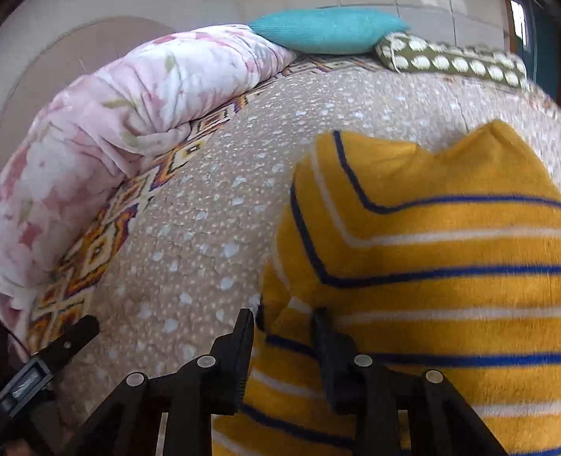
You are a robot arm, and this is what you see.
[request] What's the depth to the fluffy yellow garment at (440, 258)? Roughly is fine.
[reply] Roughly 9 cm from the viewpoint.
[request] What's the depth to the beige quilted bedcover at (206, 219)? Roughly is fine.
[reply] Roughly 25 cm from the viewpoint.
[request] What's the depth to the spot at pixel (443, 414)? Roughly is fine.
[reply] Roughly 4 cm from the viewpoint.
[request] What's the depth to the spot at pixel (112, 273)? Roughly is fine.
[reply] Roughly 24 cm from the viewpoint.
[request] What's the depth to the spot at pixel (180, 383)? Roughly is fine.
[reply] Roughly 6 cm from the viewpoint.
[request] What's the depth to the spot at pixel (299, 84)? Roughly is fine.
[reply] Roughly 48 cm from the viewpoint.
